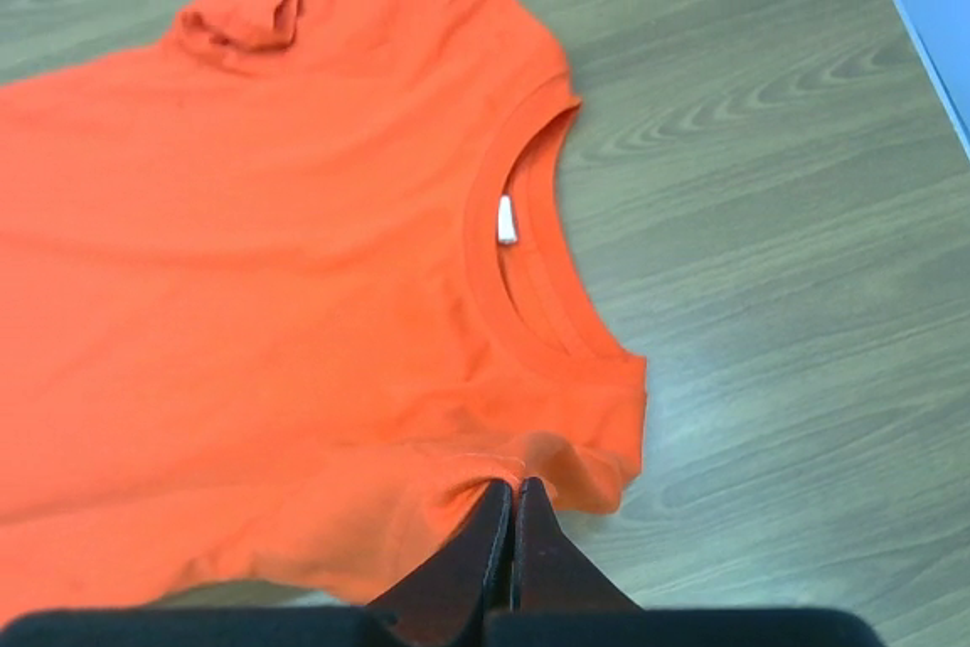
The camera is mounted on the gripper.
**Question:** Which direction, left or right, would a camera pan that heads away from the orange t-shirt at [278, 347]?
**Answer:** right

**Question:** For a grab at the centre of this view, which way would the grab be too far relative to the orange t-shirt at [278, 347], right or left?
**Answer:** right

